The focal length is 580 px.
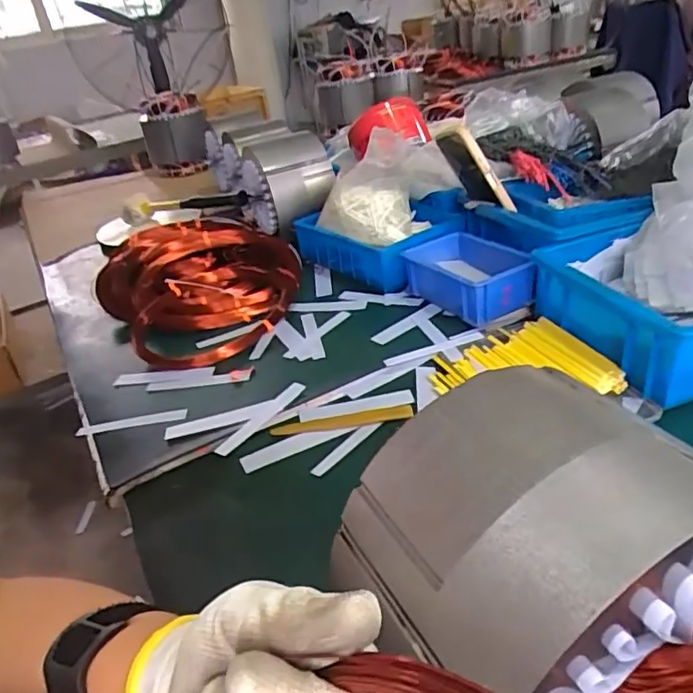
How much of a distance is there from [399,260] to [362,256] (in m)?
0.057

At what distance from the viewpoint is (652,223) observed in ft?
2.055

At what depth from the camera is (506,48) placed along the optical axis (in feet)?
6.533

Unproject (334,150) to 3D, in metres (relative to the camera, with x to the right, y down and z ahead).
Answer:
(-0.022, -0.359, 1.065)

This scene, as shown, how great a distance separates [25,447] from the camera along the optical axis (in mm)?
1852

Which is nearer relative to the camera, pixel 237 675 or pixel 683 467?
pixel 237 675

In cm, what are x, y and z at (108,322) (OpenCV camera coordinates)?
(-33.3, -3.3, 81.5)

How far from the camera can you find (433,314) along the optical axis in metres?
0.681

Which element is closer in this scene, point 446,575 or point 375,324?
point 446,575

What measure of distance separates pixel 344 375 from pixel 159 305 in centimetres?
30.8

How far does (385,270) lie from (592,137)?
0.420 m

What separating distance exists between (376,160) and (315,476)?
1.496 ft

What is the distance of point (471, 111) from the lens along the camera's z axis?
921 mm

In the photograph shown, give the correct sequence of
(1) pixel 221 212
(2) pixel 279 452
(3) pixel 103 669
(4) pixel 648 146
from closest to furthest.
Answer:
(3) pixel 103 669
(2) pixel 279 452
(4) pixel 648 146
(1) pixel 221 212

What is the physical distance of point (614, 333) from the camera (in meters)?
0.529

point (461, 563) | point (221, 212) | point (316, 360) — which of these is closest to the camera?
point (461, 563)

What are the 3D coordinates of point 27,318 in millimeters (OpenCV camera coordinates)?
(-1235, -108, 2251)

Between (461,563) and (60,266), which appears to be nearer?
(461,563)

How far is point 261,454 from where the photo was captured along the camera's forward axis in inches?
20.36

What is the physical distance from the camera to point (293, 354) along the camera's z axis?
25.45 inches

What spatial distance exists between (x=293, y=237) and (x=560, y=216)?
0.380 metres

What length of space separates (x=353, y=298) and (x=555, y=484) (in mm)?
566

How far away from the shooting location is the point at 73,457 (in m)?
1.820
